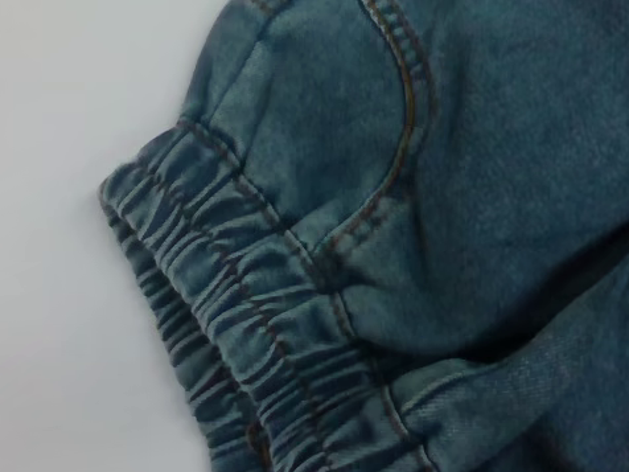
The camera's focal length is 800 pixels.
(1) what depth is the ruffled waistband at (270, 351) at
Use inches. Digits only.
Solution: 9.6
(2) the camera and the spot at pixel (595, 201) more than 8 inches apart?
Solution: yes
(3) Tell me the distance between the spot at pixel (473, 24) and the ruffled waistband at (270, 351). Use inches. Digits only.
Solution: 5.0
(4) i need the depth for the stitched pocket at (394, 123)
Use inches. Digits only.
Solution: 10.4
